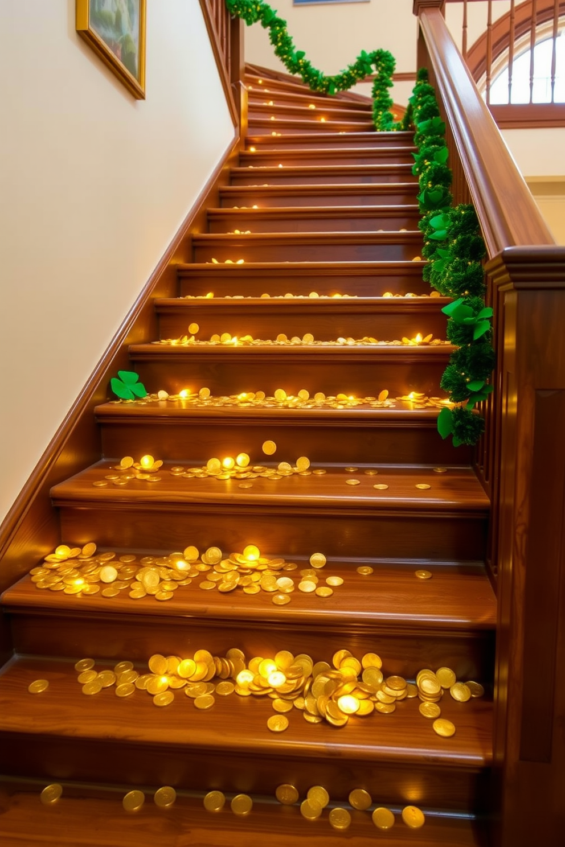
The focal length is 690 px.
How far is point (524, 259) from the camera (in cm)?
124.8
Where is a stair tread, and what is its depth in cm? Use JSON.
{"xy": [288, 491], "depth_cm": 183.9}
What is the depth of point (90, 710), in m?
1.511
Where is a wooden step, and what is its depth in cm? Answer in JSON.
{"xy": [285, 512], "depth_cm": 181.3}
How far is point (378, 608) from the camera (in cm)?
158.8
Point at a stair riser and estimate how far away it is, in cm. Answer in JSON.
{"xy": [243, 637], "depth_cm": 163.7}
